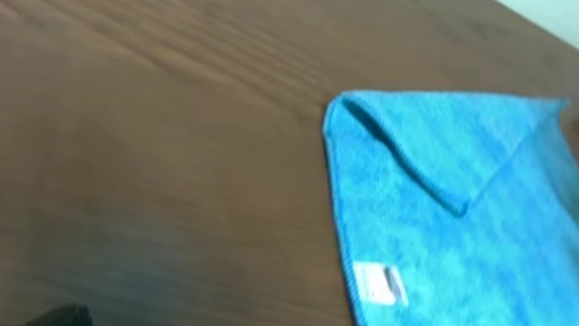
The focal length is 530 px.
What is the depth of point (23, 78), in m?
0.247
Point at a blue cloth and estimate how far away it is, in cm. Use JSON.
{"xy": [465, 205], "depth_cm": 37.6}
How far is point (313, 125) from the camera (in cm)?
34.3
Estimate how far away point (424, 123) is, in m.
0.410
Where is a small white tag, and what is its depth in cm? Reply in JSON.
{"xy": [379, 283], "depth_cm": 29.3}
